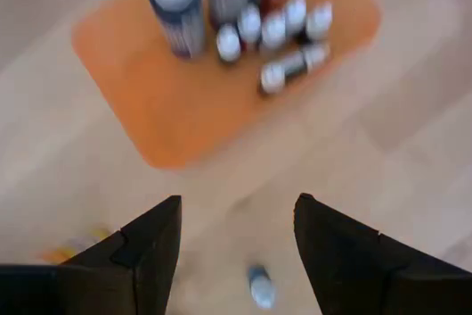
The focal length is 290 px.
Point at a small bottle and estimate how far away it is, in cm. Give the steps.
Position in the image: (260, 285)
Edge pixels: (250, 288), (273, 284)
Size in pixels = √((273 - 250)² + (288 - 284)²) = 23 px
Actual size ≈ 1.9 cm
Distance from the camera = focal length × actual size / size in pixels = 290 × 1.9 / 23 = 24.0 cm
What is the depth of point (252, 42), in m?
0.248
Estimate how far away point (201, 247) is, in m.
0.265
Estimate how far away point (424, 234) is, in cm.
25.4
